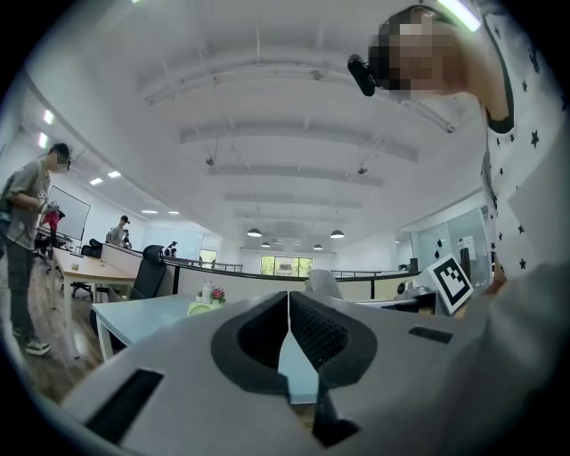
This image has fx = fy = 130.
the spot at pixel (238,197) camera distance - 4.73 m
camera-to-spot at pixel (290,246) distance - 6.77 m
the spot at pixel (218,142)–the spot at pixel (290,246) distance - 5.44 m
